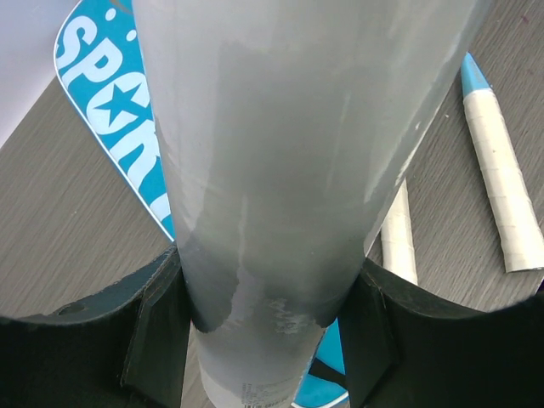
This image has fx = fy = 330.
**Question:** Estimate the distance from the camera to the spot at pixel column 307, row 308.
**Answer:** Roughly 98 mm.

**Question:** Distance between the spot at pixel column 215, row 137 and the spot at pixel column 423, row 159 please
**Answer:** Roughly 300 mm.

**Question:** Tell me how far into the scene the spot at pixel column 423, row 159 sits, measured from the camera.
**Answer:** Roughly 317 mm.

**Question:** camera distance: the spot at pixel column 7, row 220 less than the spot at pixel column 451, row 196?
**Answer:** No.

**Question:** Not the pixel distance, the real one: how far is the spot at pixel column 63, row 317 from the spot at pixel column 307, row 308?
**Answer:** Roughly 62 mm.

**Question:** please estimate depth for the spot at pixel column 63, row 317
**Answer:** Roughly 66 mm.

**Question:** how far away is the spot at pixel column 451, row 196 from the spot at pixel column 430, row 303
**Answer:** Roughly 257 mm.

